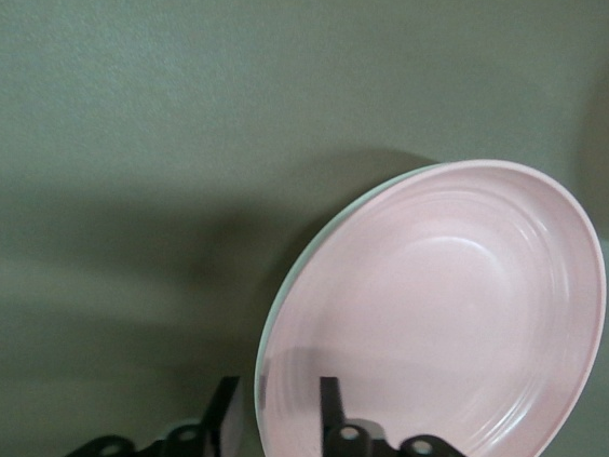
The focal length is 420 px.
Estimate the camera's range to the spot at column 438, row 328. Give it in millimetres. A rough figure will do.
224
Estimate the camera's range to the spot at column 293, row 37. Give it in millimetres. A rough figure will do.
179
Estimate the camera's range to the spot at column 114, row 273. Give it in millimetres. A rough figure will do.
175
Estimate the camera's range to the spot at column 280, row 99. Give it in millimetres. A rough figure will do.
182
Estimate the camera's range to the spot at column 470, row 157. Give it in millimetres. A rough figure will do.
218
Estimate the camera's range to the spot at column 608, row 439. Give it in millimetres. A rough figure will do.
305
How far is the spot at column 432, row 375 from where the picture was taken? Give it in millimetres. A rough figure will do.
230
